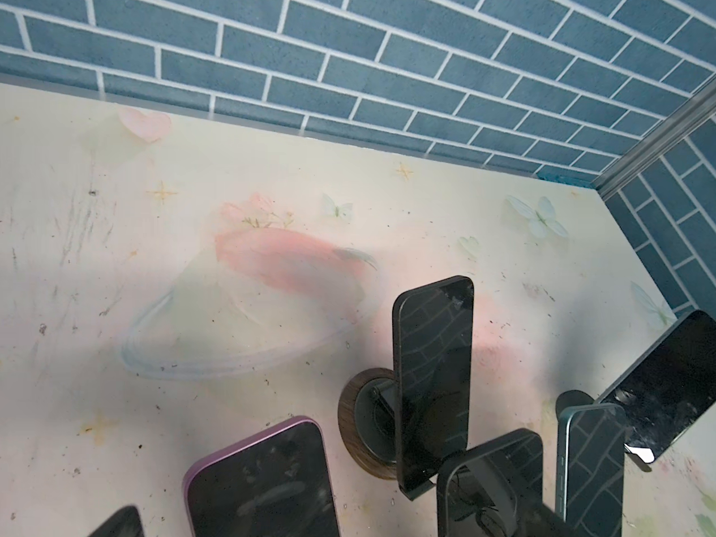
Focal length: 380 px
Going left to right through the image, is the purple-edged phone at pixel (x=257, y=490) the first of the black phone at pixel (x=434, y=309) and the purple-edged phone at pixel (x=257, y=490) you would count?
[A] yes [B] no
[A] yes
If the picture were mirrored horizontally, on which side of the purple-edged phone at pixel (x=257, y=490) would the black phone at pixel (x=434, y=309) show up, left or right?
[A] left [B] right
[A] left
